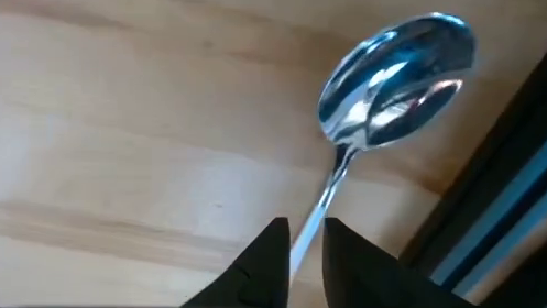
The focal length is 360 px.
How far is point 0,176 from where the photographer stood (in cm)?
13.9

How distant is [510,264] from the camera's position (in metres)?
0.15

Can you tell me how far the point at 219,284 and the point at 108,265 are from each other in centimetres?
13.8

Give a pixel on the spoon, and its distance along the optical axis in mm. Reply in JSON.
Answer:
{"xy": [396, 76], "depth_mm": 107}

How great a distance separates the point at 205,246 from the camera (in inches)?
6.50

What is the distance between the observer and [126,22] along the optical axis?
0.10 metres

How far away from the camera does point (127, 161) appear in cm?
13.4

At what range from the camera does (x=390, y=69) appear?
107 millimetres

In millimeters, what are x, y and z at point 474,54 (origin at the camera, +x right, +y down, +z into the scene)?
(61, -30, 109)

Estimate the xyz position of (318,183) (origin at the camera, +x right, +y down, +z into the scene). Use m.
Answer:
(0.018, 0.012, 0.141)

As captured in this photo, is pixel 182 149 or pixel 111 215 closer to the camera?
pixel 182 149

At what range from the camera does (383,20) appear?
10.4cm

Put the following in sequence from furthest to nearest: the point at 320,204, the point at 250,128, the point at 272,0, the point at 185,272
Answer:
1. the point at 185,272
2. the point at 320,204
3. the point at 250,128
4. the point at 272,0

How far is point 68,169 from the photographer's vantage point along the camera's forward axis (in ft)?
0.45

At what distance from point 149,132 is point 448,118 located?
0.342 feet

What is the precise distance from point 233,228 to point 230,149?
0.04m

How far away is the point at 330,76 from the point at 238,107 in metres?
0.03

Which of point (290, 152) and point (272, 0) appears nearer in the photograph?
point (272, 0)
